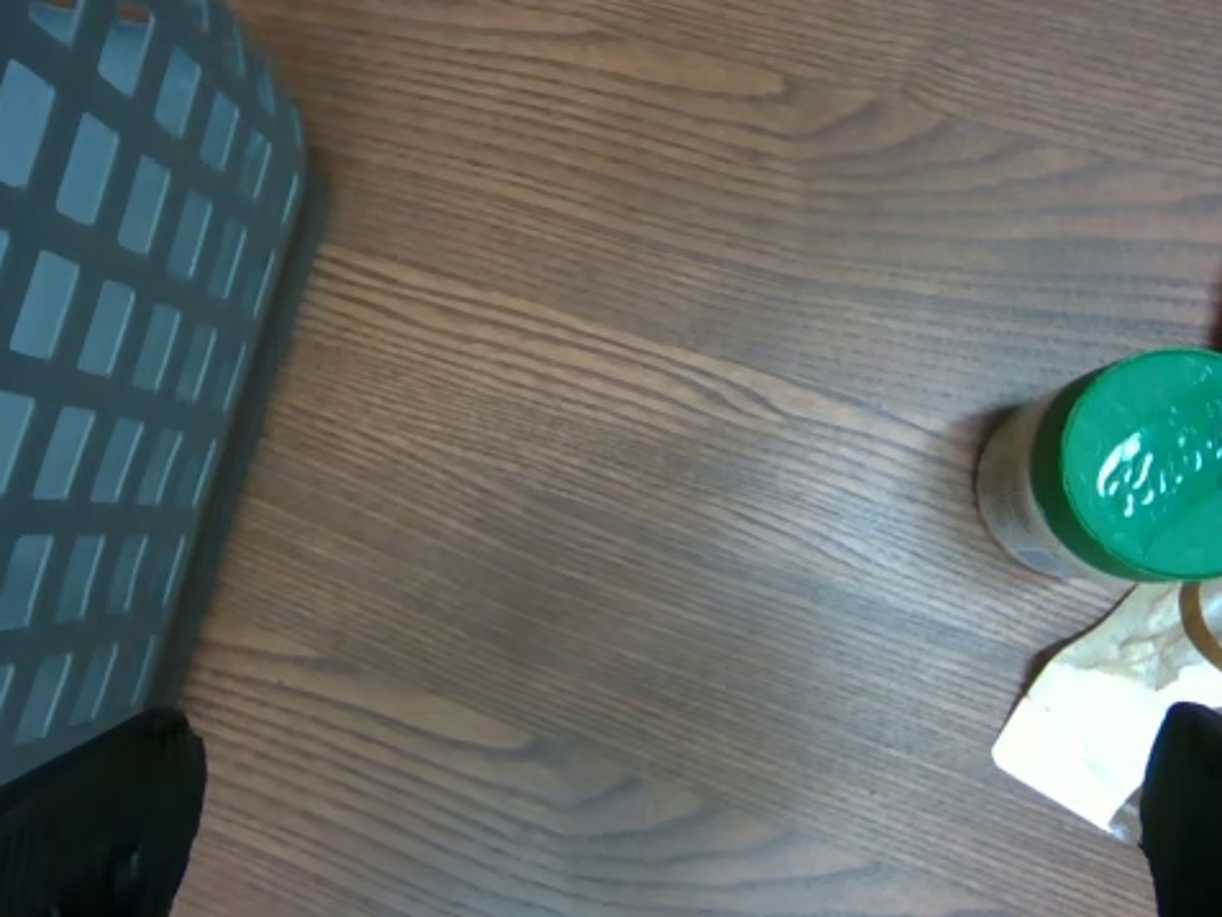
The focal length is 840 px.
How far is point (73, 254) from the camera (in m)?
0.208
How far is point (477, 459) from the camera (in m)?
0.336
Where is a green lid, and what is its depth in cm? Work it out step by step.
Position in the image: (1169, 457)
Opposite edges: (1170, 352), (1170, 577)
Apparent size = 577 - 352 = 225 px
Actual size ≈ 6.3 cm
Distance = focal length * actual size / apparent size = 840 * 6.3 / 225 = 23.5 cm
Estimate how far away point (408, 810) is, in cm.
32.3
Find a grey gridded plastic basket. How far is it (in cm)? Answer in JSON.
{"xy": [70, 195], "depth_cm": 20.2}
